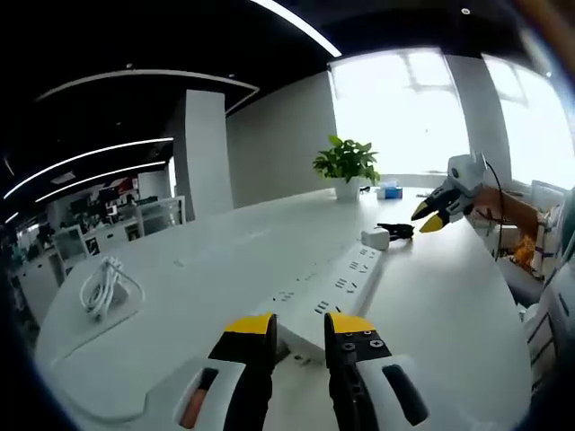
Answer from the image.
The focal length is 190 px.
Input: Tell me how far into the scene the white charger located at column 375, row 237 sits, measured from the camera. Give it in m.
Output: 0.329 metres
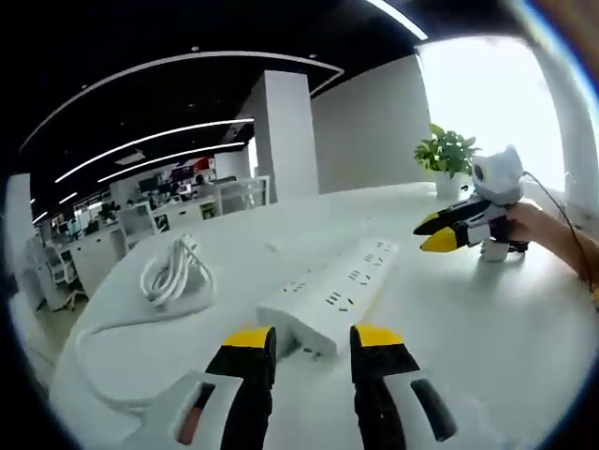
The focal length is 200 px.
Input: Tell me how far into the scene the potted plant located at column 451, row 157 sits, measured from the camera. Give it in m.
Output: 0.676 metres
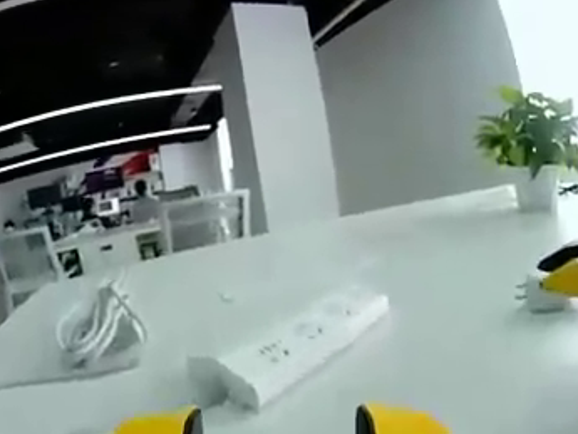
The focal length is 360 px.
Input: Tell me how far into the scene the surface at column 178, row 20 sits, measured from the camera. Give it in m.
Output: 3.313 metres
